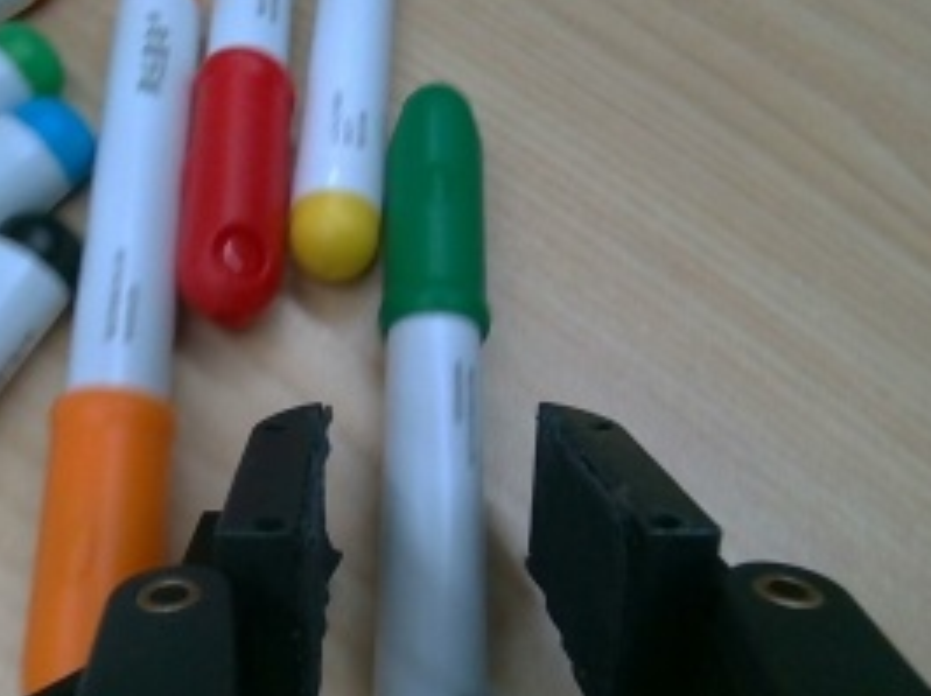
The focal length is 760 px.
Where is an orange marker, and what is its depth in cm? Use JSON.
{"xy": [103, 536], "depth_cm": 9.6}
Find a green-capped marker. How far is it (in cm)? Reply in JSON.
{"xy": [432, 211], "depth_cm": 12.0}
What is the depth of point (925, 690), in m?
0.054
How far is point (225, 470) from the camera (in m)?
0.117
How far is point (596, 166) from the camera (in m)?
0.143
